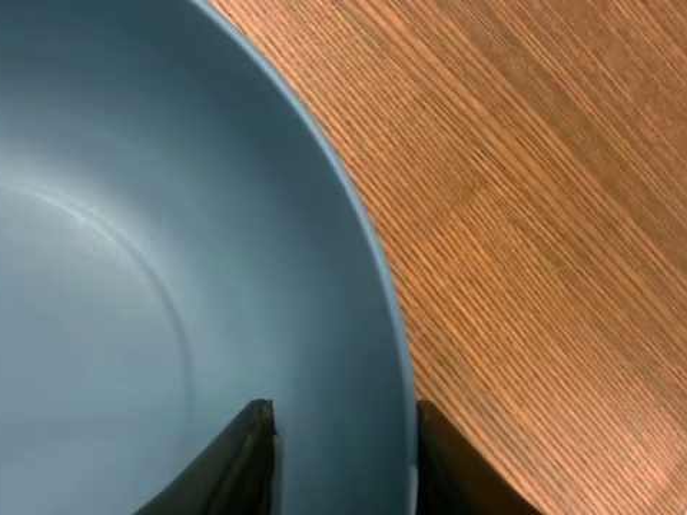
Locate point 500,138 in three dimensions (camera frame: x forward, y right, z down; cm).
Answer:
(15.1, 5.1, -3.9)

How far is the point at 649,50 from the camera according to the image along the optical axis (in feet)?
0.56

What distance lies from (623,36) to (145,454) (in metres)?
0.21

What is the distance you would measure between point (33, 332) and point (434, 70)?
5.27 inches

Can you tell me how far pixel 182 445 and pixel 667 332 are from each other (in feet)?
0.52

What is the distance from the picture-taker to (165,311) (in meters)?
0.11

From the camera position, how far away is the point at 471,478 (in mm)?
63

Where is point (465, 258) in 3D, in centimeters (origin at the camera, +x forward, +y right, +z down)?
(14.4, 3.8, 0.0)

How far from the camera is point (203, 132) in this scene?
101 mm

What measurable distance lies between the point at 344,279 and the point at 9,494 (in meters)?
0.09

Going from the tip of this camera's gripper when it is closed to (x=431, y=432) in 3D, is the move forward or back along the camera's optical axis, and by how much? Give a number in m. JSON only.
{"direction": "back", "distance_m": 0.019}

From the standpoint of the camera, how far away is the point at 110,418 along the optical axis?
0.11m

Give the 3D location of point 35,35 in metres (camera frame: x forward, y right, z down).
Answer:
(0.097, -0.064, -0.047)

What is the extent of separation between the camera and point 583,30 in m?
0.16

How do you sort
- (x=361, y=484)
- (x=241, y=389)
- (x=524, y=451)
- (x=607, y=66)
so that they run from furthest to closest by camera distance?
(x=607, y=66)
(x=524, y=451)
(x=241, y=389)
(x=361, y=484)

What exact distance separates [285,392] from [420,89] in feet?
0.33

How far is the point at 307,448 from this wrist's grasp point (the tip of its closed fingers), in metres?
0.01

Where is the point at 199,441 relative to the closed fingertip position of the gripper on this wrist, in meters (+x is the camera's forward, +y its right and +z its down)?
(0.017, -0.035, 0.011)

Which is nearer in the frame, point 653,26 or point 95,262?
point 95,262

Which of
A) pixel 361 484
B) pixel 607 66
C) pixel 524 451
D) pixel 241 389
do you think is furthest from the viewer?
pixel 607 66

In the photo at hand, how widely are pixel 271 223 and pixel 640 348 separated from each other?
133 mm

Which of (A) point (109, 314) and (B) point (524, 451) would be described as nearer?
(A) point (109, 314)

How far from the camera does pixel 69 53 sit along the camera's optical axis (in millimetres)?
98

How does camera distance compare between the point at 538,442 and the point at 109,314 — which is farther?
the point at 538,442

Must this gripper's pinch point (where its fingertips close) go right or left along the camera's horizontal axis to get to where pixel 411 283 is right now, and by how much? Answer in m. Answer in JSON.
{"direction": "right", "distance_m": 0.020}

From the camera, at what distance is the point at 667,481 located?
0.15m

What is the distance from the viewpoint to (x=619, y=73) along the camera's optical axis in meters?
0.17
